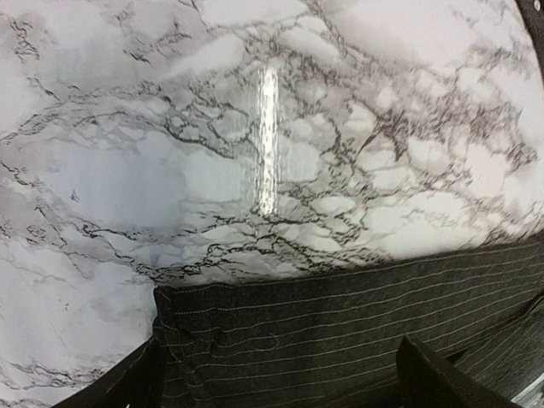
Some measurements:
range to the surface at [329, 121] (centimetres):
15.1
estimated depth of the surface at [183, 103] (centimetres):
13.5
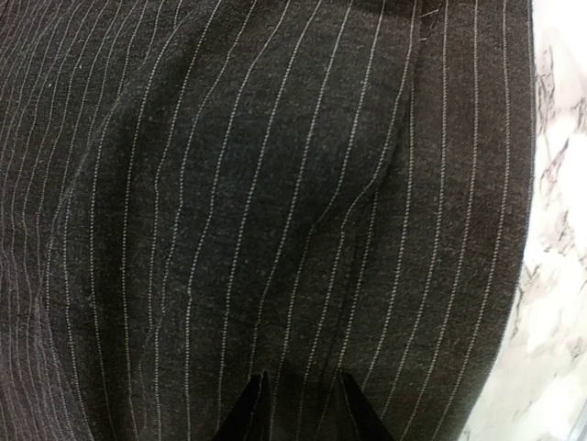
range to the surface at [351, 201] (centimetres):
9.3
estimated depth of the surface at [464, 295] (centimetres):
9.0
